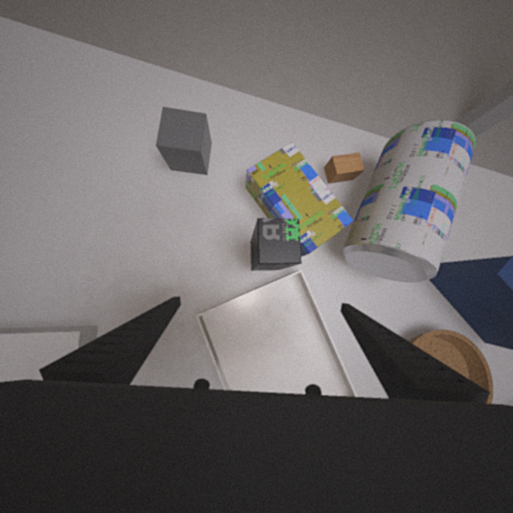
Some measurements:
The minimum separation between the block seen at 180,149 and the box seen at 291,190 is 3.9cm.
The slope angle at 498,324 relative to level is 90°.
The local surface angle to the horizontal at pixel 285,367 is 0°.
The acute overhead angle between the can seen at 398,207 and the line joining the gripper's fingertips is 67°.
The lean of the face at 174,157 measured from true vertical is 0°.
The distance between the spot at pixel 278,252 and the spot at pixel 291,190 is 7.2cm.
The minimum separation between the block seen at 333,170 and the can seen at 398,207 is 0.8cm.
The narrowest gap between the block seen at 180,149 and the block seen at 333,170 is 11.8cm.
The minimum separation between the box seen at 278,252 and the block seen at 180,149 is 7.8cm.
